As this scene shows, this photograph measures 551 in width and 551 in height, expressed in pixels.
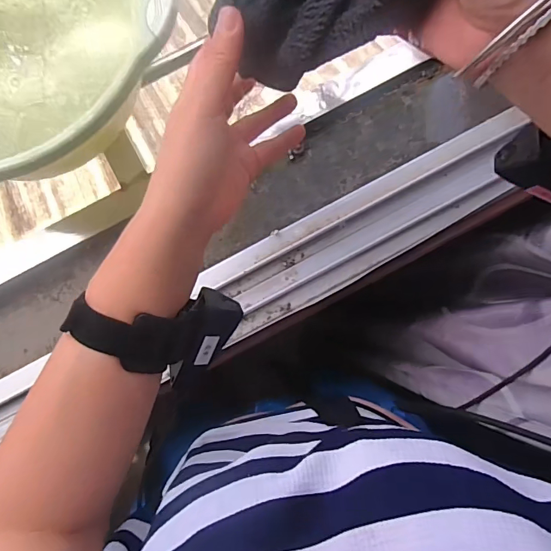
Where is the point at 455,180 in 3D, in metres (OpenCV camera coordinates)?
(0.158, -0.086, 0.411)

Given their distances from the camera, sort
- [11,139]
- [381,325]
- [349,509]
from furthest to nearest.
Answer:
[381,325], [11,139], [349,509]

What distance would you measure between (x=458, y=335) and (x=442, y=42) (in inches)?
16.24

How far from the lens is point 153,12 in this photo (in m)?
0.34

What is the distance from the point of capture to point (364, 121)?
493 millimetres

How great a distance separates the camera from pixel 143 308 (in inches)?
9.52

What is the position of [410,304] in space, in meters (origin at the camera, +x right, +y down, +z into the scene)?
(0.228, 0.050, 0.789)

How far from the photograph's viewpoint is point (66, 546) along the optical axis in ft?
0.77

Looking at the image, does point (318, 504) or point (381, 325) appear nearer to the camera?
point (318, 504)

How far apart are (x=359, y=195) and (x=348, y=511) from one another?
292 millimetres

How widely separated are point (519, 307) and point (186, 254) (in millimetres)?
406

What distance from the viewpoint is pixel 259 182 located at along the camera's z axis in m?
0.47

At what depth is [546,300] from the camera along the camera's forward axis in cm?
47.7

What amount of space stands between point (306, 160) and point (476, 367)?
12.17 inches

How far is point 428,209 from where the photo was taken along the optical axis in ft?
1.38

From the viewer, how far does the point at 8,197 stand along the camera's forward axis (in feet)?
5.12

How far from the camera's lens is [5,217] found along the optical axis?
60.04 inches

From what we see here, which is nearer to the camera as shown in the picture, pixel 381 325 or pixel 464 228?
pixel 464 228

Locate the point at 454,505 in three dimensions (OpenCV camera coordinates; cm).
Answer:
(7.8, 10.2, 20.5)

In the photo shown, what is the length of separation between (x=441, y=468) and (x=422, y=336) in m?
0.42

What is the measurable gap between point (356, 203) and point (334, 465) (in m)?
0.27

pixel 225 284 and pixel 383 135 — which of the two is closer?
pixel 225 284

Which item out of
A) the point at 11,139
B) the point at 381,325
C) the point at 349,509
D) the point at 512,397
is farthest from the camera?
the point at 381,325
